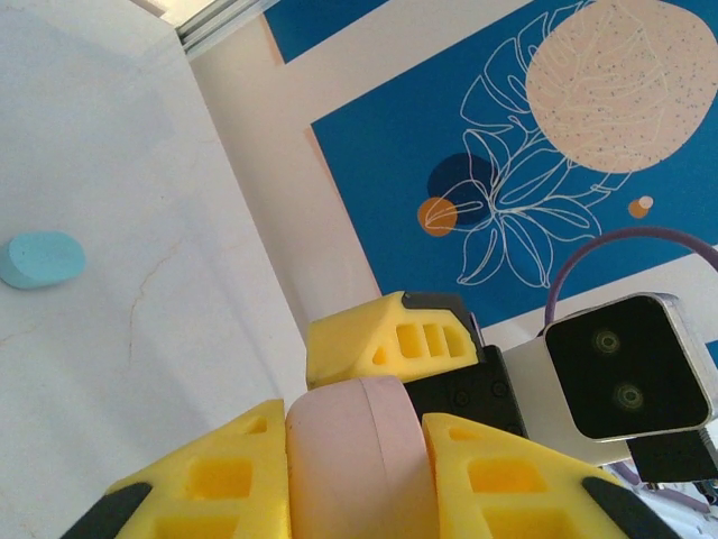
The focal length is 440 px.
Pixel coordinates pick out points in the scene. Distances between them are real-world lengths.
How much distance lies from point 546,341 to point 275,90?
70.2 cm

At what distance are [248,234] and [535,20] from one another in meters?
0.523

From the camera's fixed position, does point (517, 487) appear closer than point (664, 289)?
Yes

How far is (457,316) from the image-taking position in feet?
0.510

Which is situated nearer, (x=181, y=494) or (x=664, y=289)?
(x=181, y=494)

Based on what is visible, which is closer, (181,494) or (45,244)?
(181,494)

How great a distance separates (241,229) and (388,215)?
0.764ft

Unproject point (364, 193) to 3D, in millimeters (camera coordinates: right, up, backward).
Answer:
(7, 123, -726)

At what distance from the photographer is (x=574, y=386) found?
16.1 centimetres

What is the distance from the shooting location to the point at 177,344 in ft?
1.492

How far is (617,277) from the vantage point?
635mm

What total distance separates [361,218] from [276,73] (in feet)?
0.949

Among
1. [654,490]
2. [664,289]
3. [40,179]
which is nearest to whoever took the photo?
[654,490]

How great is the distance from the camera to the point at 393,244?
72.1 centimetres

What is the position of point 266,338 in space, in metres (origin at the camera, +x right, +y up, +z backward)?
(-0.128, -0.096, -0.607)

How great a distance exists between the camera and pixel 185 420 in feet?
1.391

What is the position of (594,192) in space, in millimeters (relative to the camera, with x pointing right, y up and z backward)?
(338, 110, -633)

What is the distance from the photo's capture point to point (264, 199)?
77.8 centimetres

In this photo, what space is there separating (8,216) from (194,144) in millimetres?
322

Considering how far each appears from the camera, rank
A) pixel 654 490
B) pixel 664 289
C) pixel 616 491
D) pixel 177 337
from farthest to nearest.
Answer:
1. pixel 664 289
2. pixel 177 337
3. pixel 654 490
4. pixel 616 491

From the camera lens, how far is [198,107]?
2.236 feet

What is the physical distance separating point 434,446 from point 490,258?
635mm

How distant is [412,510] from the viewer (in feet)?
0.227
